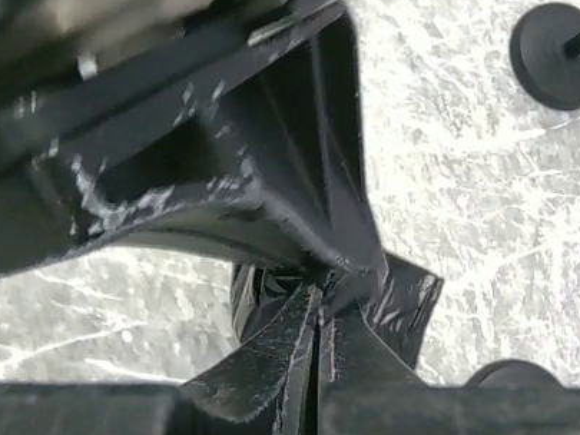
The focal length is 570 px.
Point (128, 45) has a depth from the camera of 0.070 meters.
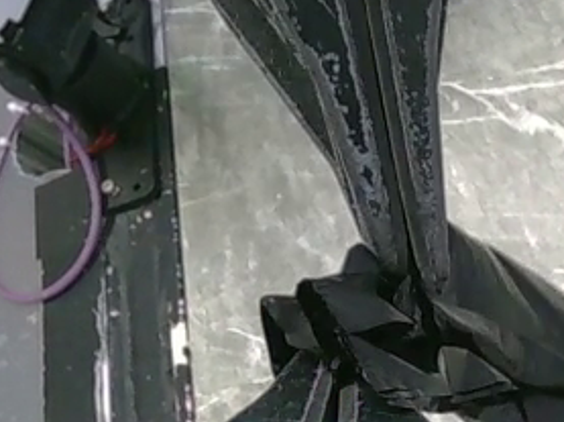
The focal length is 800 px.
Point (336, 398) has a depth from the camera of 0.108 meters.
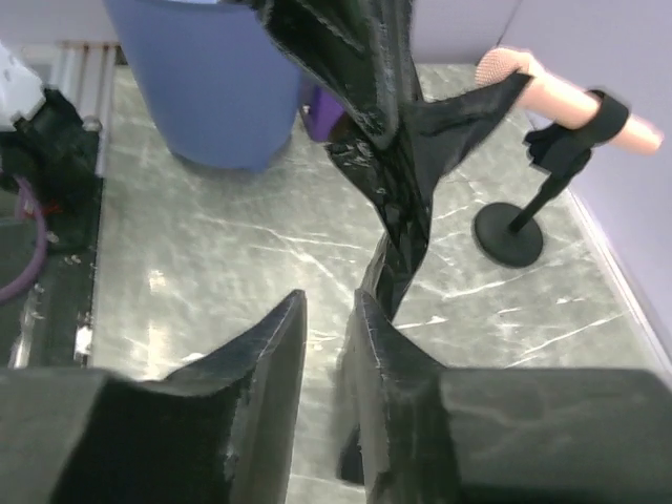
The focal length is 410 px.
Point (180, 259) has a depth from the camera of 0.530 meters.
